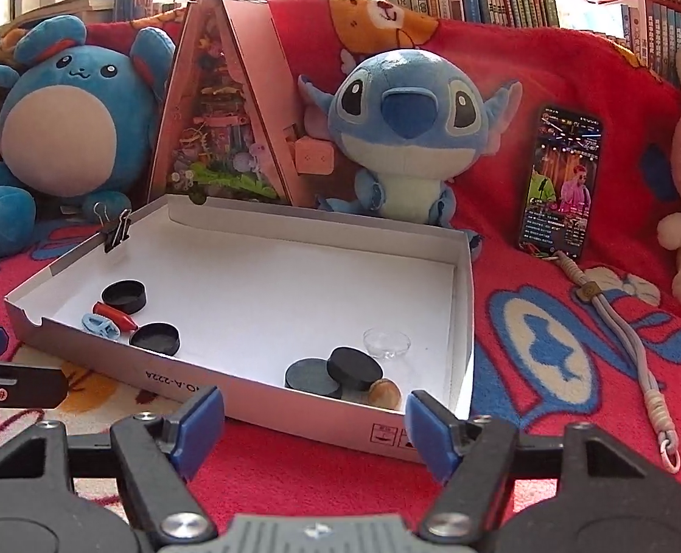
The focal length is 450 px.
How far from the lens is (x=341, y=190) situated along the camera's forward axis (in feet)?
1.437

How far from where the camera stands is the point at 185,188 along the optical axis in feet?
1.467

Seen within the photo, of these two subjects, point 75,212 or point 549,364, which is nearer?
point 549,364

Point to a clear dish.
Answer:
(386, 345)

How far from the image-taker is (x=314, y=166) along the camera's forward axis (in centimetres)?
43.3

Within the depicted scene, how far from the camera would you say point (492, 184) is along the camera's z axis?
0.460 meters

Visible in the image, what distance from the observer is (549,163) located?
16.99 inches

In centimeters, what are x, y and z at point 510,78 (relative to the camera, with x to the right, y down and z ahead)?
(18.2, -20.9, 42.6)

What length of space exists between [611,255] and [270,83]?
39.0cm

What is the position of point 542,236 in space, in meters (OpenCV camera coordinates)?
(0.212, -0.042, 0.442)

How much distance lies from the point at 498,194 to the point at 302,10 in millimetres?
297

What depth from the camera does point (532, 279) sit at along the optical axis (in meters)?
0.389

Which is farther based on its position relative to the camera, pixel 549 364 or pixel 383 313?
pixel 383 313

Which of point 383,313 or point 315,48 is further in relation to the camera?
point 315,48

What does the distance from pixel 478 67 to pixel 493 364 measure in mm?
321

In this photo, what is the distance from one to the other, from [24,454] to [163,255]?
33.1cm

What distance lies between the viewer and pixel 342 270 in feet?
1.228

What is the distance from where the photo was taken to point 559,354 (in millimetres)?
289

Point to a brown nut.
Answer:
(385, 393)
